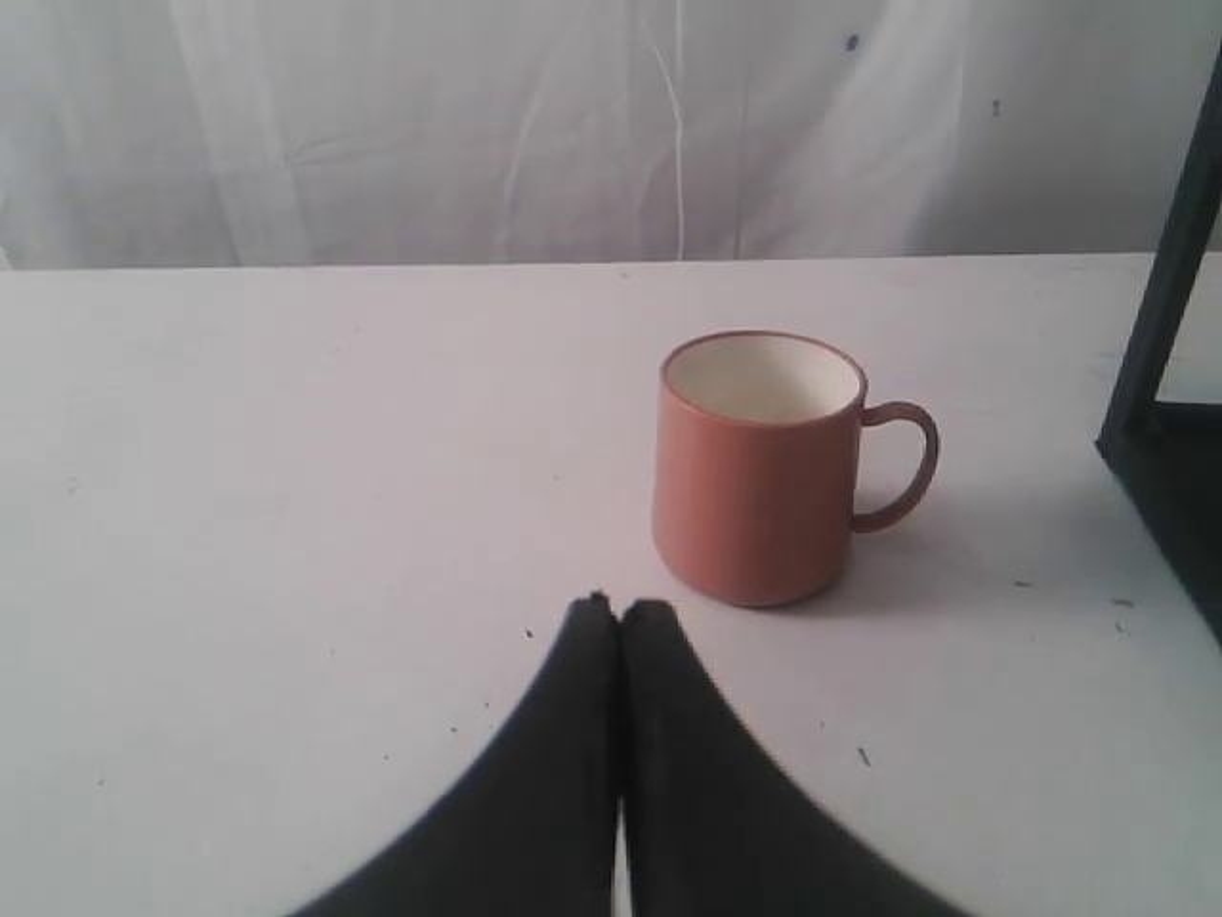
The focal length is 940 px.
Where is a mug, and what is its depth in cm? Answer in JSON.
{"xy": [745, 472], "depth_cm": 34.8}
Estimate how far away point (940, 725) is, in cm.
33.3
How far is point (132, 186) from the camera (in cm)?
77.1
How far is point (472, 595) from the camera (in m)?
0.39
